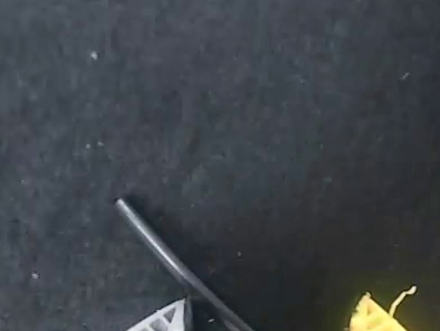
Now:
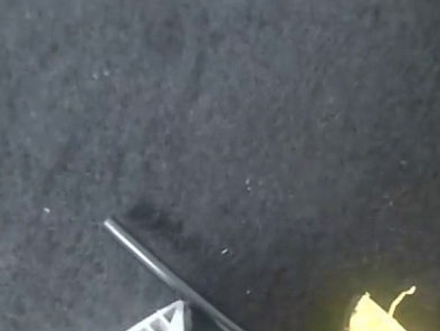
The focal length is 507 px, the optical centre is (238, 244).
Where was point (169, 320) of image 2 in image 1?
on the gripper
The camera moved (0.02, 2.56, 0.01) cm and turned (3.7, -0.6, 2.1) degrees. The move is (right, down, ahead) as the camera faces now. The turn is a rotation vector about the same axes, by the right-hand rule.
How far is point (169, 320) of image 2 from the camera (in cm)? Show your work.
In image 1: it moves with the camera, so can't triangulate
Depth by eye ≈ 11.5 cm
